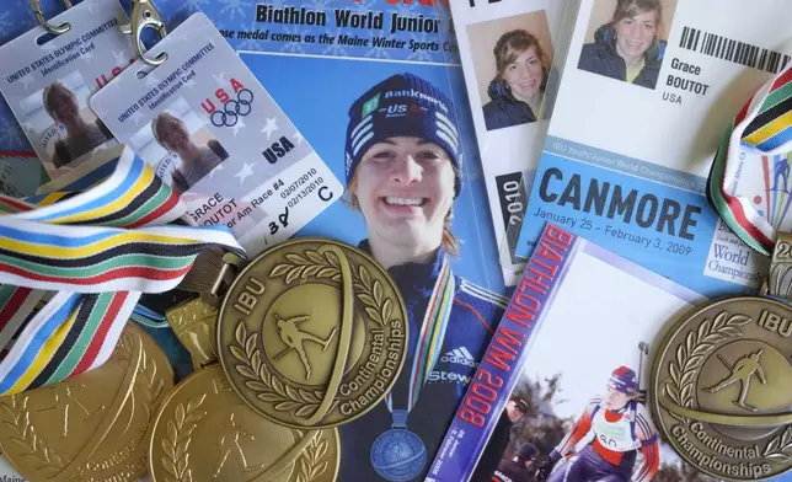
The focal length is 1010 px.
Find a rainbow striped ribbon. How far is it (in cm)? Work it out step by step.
Location: (756, 138)
Endpoints: (734, 231), (786, 67)
Apparent size = √((786 - 734)² + (231 - 67)²) = 172 px
Actual size ≈ 6.5 cm
Distance = focal length · actual size / apparent size = 1010 · 6.5 / 172 = 38.2 cm
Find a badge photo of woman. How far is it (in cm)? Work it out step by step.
Location: (517, 80)
Endpoints: (507, 126), (526, 31)
Apparent size = √((526 - 507)² + (126 - 31)²) = 97 px
Actual size ≈ 3.8 cm
Distance = focal length · actual size / apparent size = 1010 · 3.8 / 97 = 39.6 cm
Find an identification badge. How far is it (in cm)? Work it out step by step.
Location: (219, 139)
Endpoints: (133, 68), (305, 223)
Apparent size = √((305 - 133)² + (223 - 68)²) = 232 px
Actual size ≈ 9.0 cm
Distance = focal length · actual size / apparent size = 1010 · 9.0 / 232 = 39.2 cm
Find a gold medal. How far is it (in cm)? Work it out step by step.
Location: (311, 335)
Endpoints: (225, 371), (400, 295)
Apparent size = √((400 - 225)² + (371 - 295)²) = 191 px
Actual size ≈ 7.2 cm
Distance = focal length · actual size / apparent size = 1010 · 7.2 / 191 = 38.1 cm
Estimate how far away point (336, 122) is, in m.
0.396
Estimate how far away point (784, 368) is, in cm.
38.2
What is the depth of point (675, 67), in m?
0.386
